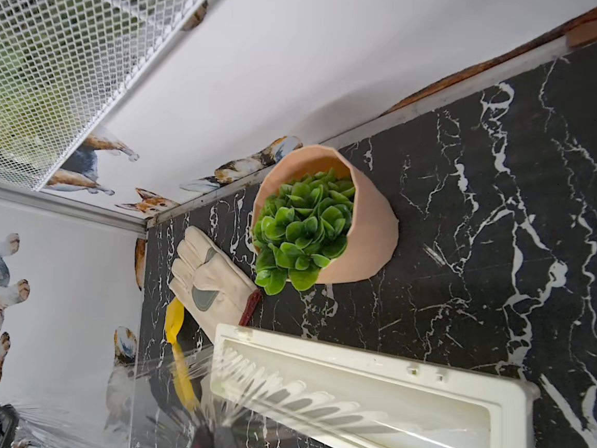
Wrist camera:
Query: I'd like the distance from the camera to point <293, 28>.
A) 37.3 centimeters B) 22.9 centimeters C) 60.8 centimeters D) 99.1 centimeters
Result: A
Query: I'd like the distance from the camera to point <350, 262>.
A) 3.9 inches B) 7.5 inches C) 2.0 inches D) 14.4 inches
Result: D
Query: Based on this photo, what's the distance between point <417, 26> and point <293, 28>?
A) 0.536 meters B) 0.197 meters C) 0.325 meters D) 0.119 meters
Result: D
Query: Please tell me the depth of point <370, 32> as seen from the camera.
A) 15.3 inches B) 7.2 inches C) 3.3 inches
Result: A
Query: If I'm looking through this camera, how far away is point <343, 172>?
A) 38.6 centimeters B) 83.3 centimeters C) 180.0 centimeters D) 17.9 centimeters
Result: A
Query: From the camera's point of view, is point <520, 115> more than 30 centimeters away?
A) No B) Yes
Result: B
